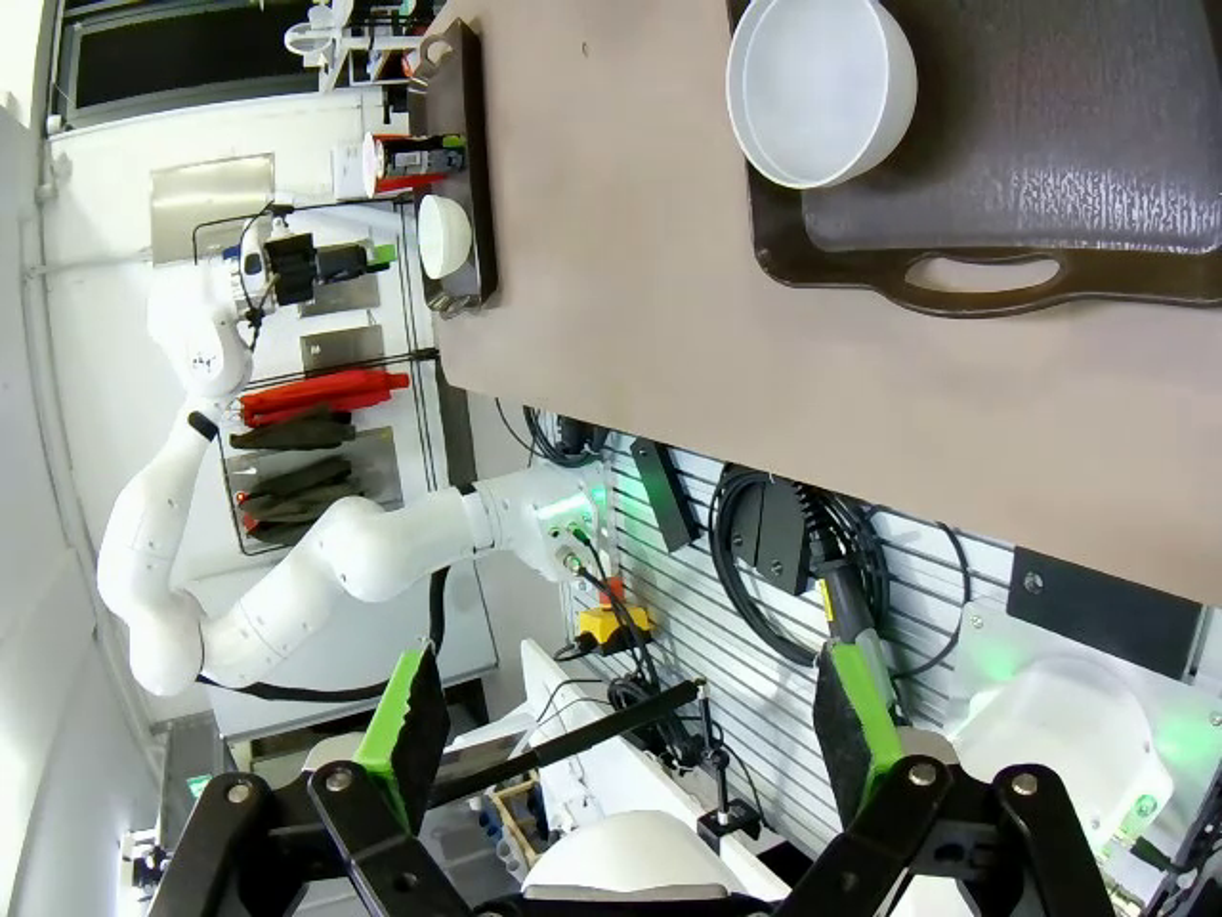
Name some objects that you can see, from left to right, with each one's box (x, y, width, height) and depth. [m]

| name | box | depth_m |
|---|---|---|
| brown serving tray | [409, 19, 89, 298] | 0.876 |
| white bowl | [418, 195, 54, 84] | 0.821 |
| white bowl | [726, 0, 190, 189] | 0.326 |
| brown serving tray | [747, 0, 475, 317] | 0.217 |

